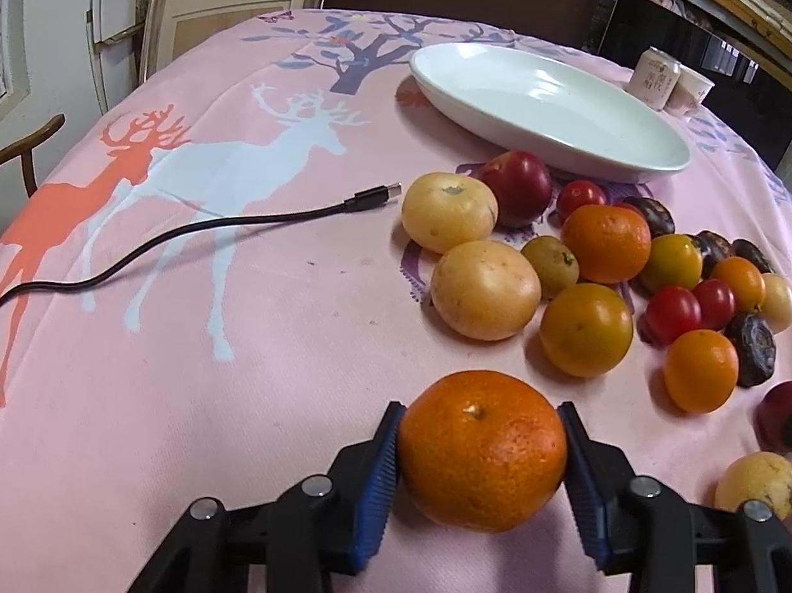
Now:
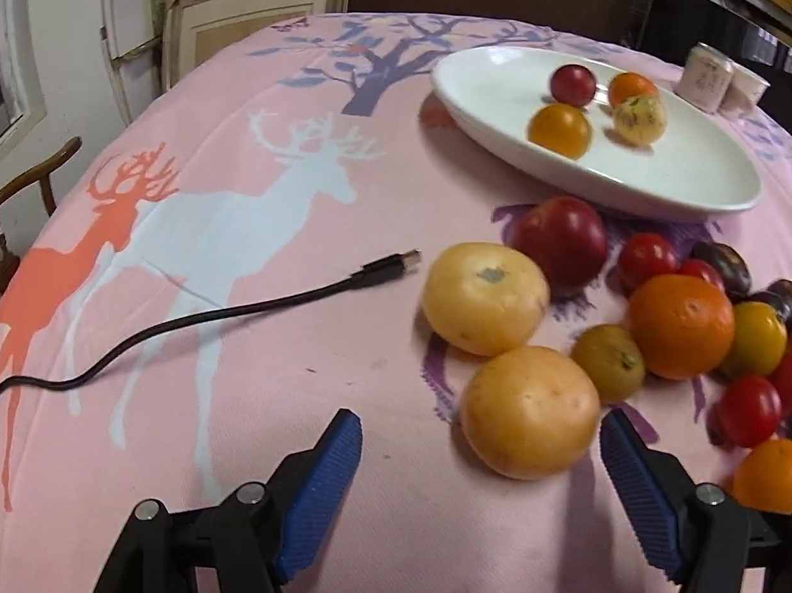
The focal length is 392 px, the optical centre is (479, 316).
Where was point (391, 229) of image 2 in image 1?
[375, 173]
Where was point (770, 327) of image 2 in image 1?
[687, 250]
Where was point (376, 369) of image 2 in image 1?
[365, 264]
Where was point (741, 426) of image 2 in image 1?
[665, 325]
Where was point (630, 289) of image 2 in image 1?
[566, 218]
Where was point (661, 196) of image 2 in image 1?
[594, 154]
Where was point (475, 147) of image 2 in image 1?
[443, 121]
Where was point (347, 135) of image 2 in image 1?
[336, 107]
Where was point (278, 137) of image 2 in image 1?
[278, 105]
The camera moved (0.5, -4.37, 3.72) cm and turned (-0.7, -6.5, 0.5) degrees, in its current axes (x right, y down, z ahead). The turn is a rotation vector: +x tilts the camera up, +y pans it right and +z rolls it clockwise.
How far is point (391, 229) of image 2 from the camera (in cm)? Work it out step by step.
Match in image 1: (375, 173)
Lens distortion: too large to triangulate
Depth by eye ≈ 17.8 cm
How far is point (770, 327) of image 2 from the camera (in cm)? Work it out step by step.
Match in image 1: (687, 250)
Lens distortion: too large to triangulate
Depth by eye ≈ 13.6 cm
